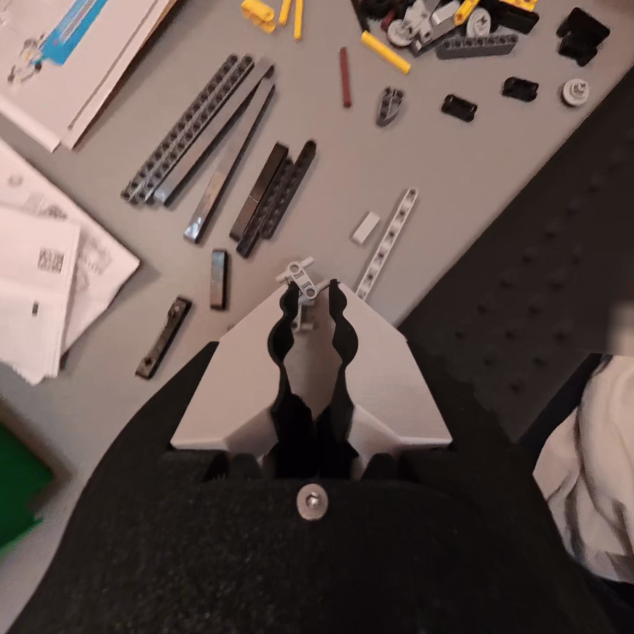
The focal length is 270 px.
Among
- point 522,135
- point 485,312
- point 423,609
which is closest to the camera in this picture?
point 423,609

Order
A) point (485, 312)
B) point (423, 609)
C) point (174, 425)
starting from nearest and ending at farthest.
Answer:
point (423, 609)
point (174, 425)
point (485, 312)

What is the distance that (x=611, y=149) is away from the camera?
0.172 m

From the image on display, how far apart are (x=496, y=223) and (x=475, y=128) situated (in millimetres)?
71

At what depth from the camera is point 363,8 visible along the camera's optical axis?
18.2 centimetres

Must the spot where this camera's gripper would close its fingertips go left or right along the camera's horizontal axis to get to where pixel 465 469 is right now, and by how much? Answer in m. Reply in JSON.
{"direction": "right", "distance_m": 0.033}

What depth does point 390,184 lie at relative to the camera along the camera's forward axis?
0.183 m

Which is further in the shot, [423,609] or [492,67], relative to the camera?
[492,67]

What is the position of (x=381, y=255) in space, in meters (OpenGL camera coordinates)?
(0.043, 0.041, -0.178)

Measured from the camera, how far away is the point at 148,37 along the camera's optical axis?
172 millimetres

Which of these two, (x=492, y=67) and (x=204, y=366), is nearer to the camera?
(x=204, y=366)

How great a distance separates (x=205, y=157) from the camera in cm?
17.5

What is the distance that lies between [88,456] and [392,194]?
10.20 inches

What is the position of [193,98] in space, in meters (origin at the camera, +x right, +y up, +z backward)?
(-0.082, 0.145, -0.177)

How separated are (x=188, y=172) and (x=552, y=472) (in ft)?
1.367

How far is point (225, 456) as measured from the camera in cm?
6.2

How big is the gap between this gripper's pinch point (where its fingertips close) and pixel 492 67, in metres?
0.209

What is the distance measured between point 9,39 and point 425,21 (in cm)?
26.7

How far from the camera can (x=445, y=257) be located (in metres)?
0.184

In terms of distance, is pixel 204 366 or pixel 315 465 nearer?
pixel 204 366

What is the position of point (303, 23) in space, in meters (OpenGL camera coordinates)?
(-0.009, 0.201, -0.182)

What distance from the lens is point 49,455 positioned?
0.539 ft

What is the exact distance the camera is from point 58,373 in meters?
0.166

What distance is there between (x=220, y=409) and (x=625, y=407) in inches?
13.15

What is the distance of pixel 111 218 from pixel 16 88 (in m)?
0.099

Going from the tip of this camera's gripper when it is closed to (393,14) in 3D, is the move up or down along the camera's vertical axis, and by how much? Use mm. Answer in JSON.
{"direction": "up", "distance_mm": 192}

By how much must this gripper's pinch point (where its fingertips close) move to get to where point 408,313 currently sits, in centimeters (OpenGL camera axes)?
(6.2, -1.2, -2.9)
